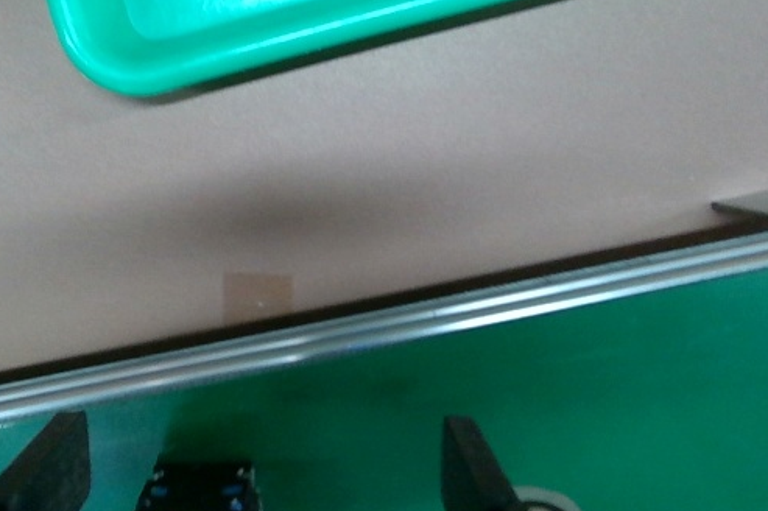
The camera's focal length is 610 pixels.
Prompt: Moving forward 7.2 in along where it's aimed, does the hand stay short of the green tray at 159,11? Format: JSON
Response: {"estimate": false}

Prompt: sideways + vertical offset from gripper axis to the green tray at 159,11
(in inches) Format: JSON Count right and up as positive.
Response: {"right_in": -1.9, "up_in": 5.1}

